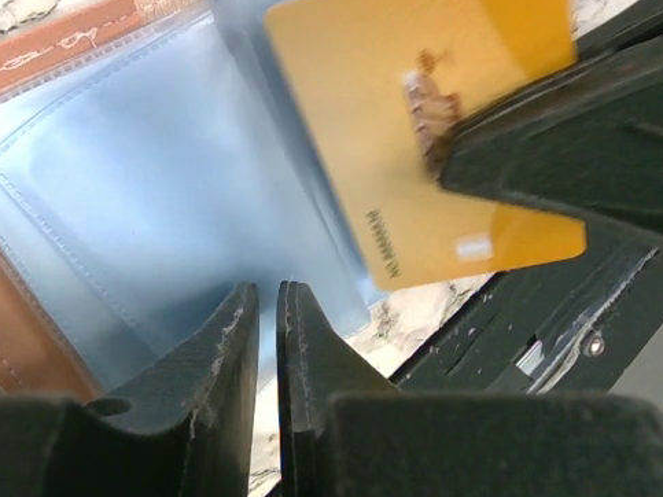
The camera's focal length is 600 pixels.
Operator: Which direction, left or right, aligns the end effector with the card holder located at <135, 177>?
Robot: left
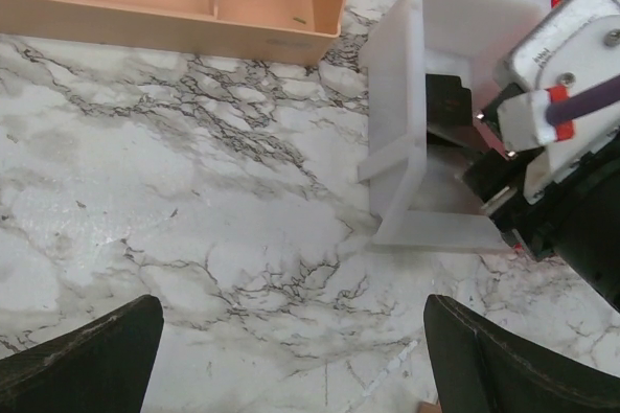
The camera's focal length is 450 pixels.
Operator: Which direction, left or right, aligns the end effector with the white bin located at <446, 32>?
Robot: right
